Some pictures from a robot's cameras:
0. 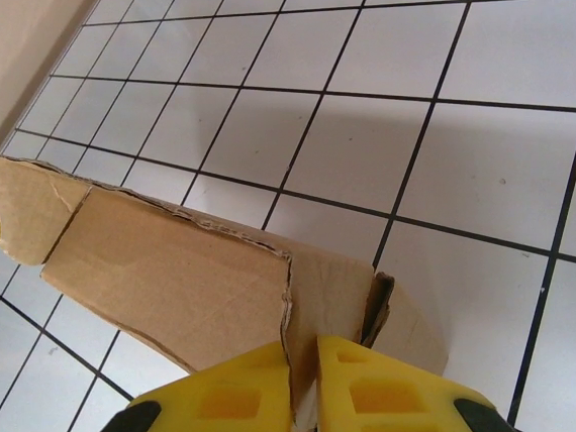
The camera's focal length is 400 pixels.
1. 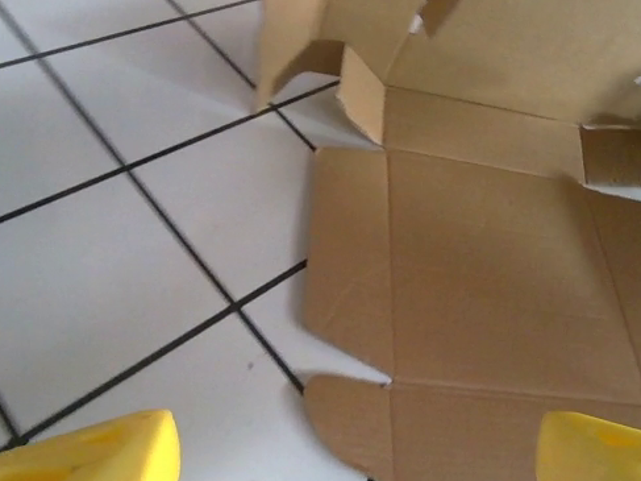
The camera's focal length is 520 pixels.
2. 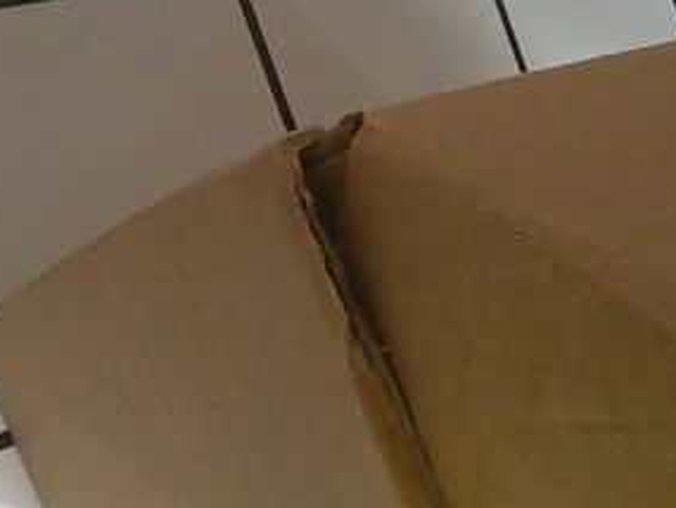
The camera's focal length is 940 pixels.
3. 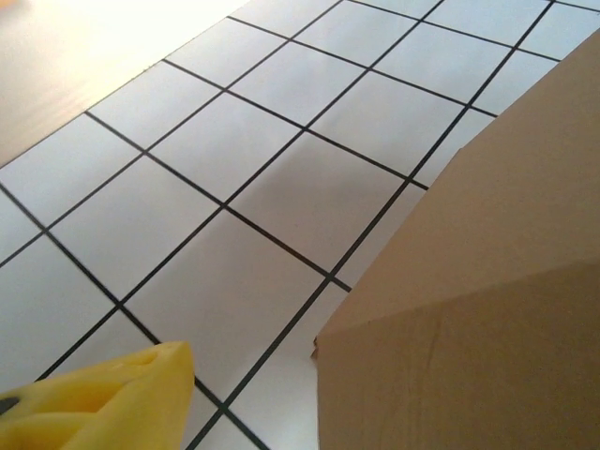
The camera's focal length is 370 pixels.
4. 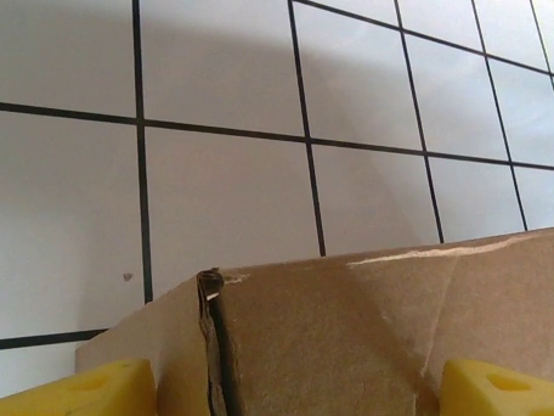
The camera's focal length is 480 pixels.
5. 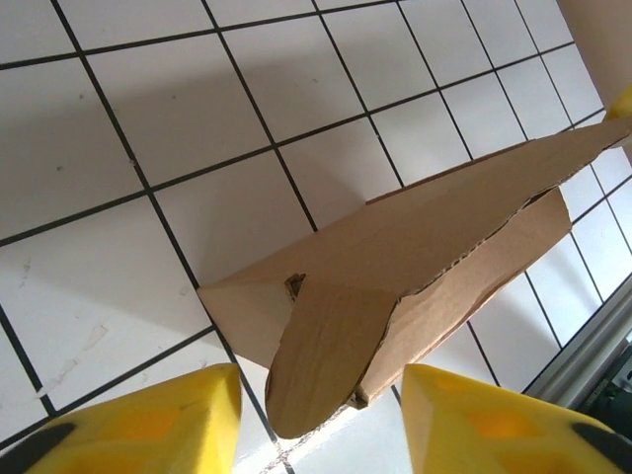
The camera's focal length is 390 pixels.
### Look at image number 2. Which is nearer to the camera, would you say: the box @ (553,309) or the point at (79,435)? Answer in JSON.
{"answer": "box @ (553,309)"}

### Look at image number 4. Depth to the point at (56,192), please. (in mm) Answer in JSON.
{"answer_mm": 213}

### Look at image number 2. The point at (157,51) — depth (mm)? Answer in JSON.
{"answer_mm": 254}

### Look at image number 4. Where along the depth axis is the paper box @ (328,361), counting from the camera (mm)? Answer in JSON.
{"answer_mm": 81}

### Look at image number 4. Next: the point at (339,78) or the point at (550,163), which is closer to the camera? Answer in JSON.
{"answer": "point at (339,78)"}

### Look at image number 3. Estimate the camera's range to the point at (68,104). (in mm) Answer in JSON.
{"answer_mm": 347}

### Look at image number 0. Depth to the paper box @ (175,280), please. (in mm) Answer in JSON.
{"answer_mm": 138}

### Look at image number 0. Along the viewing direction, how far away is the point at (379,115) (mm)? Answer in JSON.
{"answer_mm": 321}

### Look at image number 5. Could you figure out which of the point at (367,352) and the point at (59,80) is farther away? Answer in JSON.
{"answer": "point at (59,80)"}

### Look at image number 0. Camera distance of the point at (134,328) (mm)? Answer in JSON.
{"answer_mm": 142}

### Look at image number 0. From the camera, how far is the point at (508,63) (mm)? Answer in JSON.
{"answer_mm": 287}

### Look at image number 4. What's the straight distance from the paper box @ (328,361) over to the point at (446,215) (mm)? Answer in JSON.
{"answer_mm": 276}

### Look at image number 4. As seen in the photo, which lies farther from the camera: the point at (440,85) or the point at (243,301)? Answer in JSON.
{"answer": "point at (440,85)"}

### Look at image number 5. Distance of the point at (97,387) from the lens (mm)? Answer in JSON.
{"answer_mm": 225}

